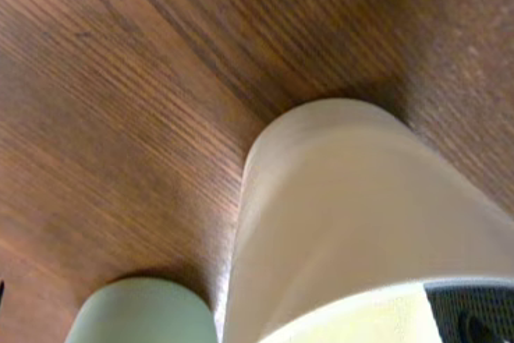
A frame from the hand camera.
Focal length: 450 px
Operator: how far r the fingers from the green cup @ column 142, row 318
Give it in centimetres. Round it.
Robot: 8 centimetres
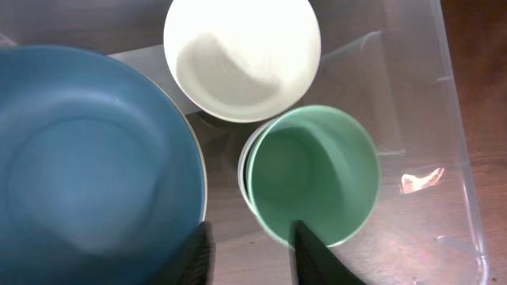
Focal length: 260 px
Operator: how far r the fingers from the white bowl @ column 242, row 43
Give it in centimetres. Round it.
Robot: 19 centimetres
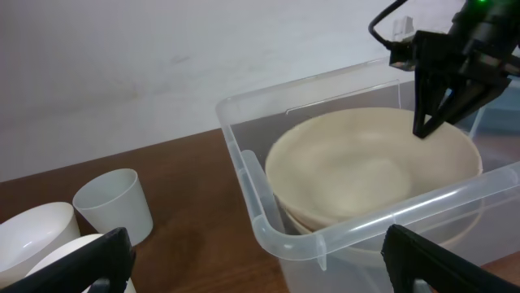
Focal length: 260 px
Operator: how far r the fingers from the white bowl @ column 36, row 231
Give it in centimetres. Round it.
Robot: 43 centimetres
